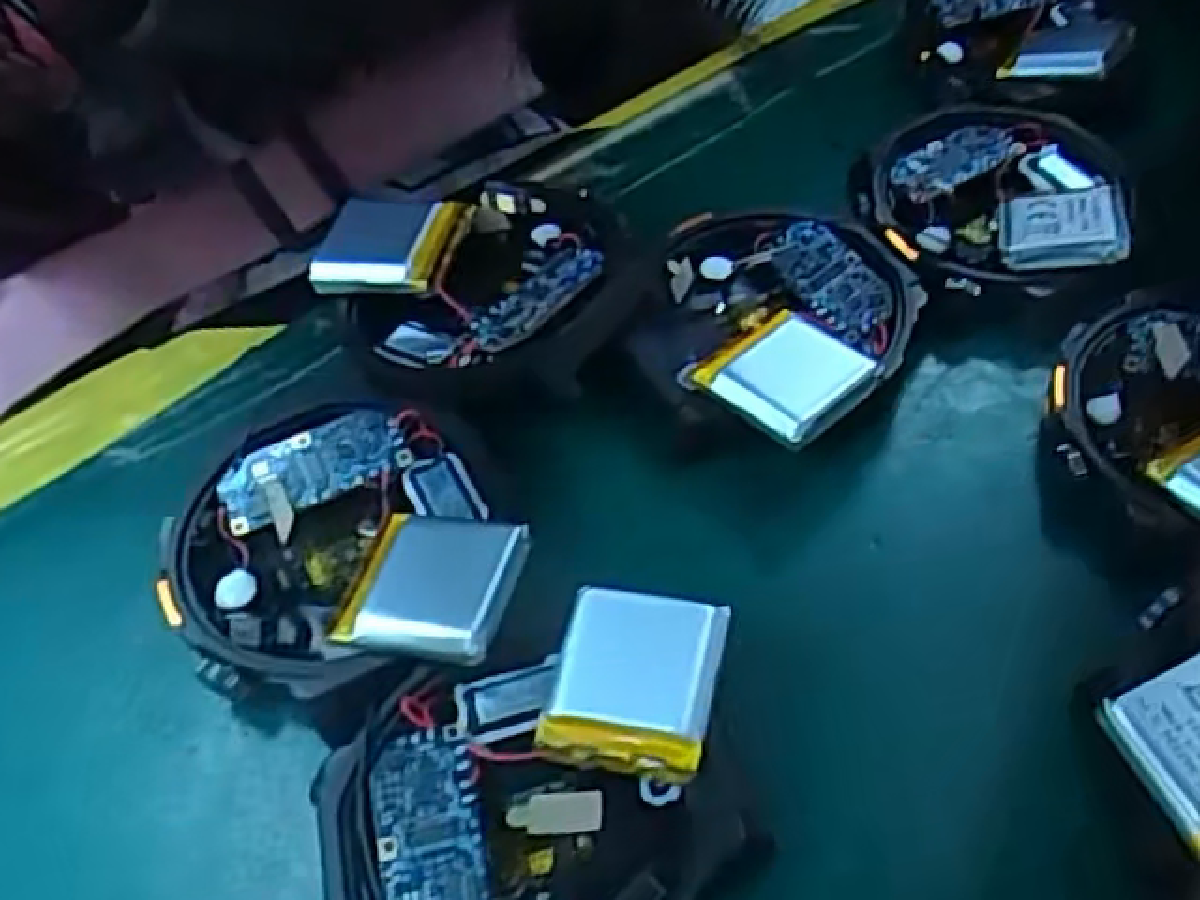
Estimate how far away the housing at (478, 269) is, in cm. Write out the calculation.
Edges: (308, 279), (630, 252)
Actual size ≈ 5.5 cm
Size in pixels = sqrt((630 - 308)^2 + (279 - 252)^2) = 323 px
Focal length ≈ 1130 px
Distance = focal length * actual size / size in pixels = 1130 * 5.5 / 323 = 19.2 cm
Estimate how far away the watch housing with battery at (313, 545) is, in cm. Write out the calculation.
Edges: (164, 521), (496, 521)
Actual size ≈ 4.7 cm
Size in pixels = 496 - 164 = 332 px
Distance = focal length * actual size / size in pixels = 1130 * 4.7 / 332 = 16.0 cm
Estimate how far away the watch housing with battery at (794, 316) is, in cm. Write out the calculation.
Edges: (668, 300), (925, 300)
Actual size ≈ 4.4 cm
Size in pixels = 925 - 668 = 257 px
Distance = focal length * actual size / size in pixels = 1130 * 4.4 / 257 = 19.3 cm
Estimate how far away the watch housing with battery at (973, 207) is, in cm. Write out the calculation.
Edges: (850, 195), (1132, 195)
Actual size ≈ 5.3 cm
Size in pixels = 1132 - 850 = 282 px
Distance = focal length * actual size / size in pixels = 1130 * 5.3 / 282 = 21.2 cm
